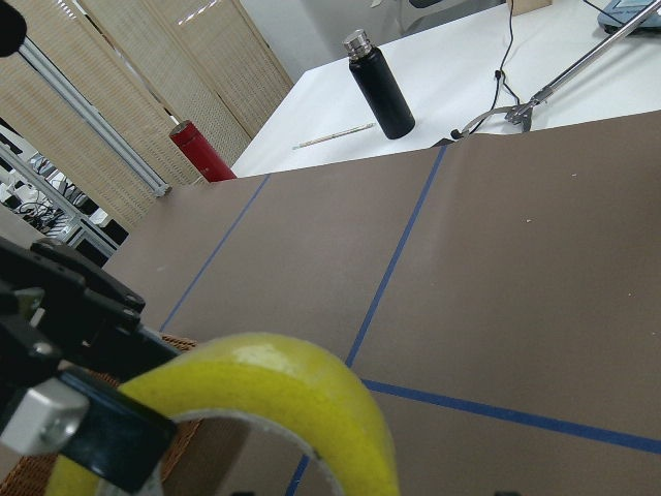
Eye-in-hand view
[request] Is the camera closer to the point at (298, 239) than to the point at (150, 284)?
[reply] yes
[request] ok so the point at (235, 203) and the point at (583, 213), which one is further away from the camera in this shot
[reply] The point at (235, 203) is more distant.
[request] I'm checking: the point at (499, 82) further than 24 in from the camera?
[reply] yes
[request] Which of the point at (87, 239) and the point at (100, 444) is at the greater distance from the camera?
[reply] Looks like the point at (87, 239).
